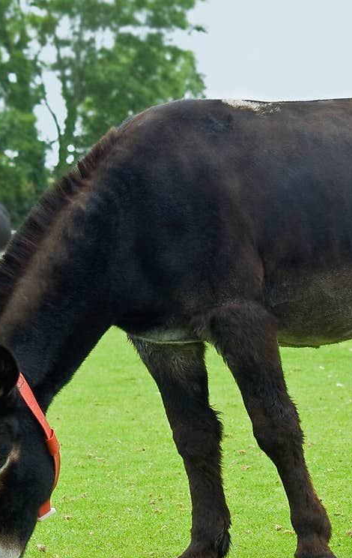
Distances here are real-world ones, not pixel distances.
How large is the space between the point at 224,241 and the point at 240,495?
280 cm

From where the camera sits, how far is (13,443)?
5.35m

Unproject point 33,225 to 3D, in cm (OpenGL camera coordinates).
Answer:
(-70, 26, -593)

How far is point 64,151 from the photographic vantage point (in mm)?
51824

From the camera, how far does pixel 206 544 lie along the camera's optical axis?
6.20 metres

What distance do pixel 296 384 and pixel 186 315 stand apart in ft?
26.1

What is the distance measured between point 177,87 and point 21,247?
49.3 m

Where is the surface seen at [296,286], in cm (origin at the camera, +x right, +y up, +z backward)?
(62, -4, -616)

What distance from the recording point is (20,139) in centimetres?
4917

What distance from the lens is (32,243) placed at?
19.3ft

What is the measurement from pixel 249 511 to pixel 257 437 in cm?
176

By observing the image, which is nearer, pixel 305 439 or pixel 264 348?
pixel 264 348

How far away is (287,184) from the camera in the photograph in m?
6.18

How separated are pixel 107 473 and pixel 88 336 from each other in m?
3.40

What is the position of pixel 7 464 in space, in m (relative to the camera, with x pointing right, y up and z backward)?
(-0.75, -0.83, -5.31)

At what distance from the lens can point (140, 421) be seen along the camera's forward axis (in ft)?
38.1

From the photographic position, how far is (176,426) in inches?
253

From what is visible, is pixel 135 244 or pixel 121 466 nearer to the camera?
pixel 135 244

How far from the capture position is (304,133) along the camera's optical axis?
6.41 m

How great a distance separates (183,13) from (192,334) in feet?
165
